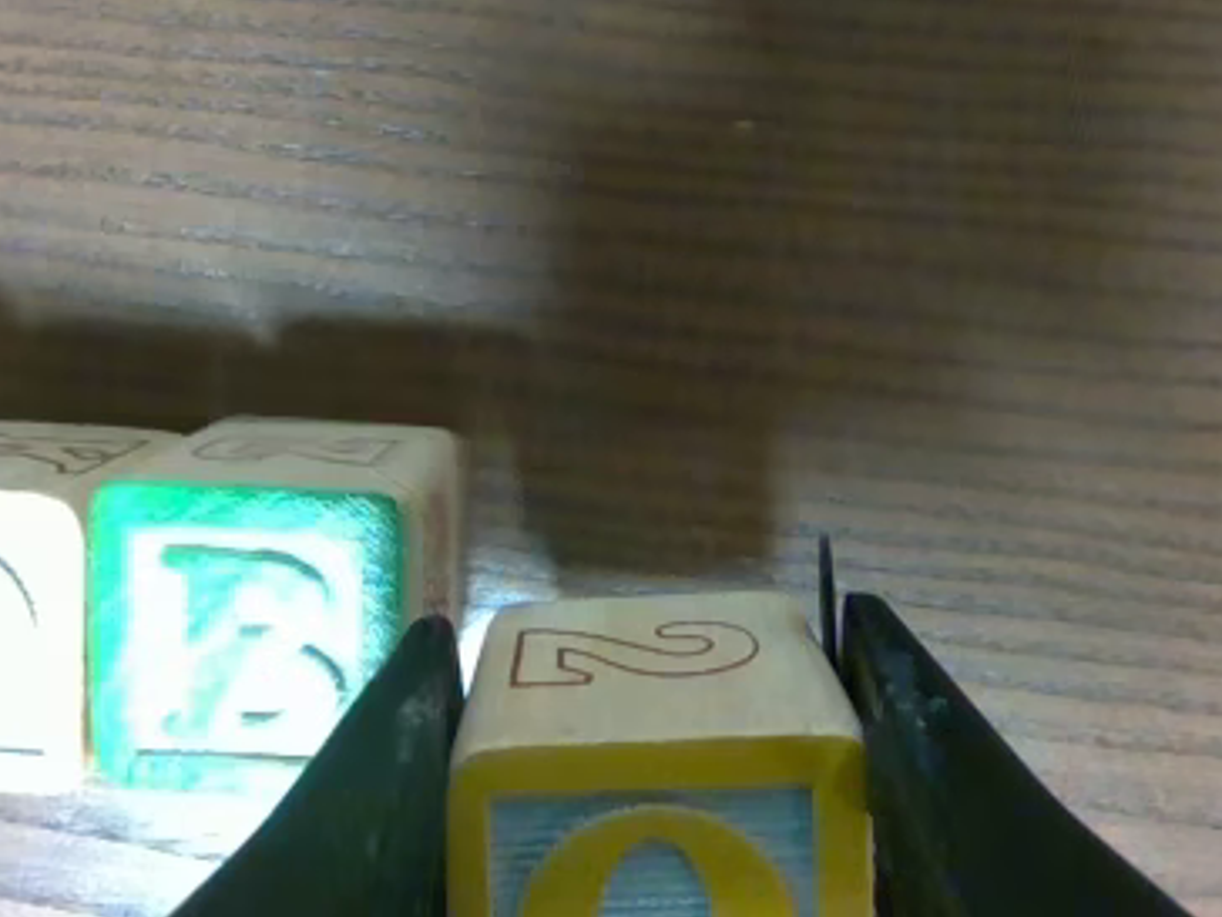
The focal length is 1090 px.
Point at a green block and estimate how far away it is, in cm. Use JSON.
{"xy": [246, 576], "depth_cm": 10.2}
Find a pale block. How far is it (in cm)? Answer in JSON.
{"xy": [656, 757], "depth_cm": 7.3}
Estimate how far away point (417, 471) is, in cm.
11.0
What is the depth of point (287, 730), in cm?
10.3
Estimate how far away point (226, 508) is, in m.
0.101
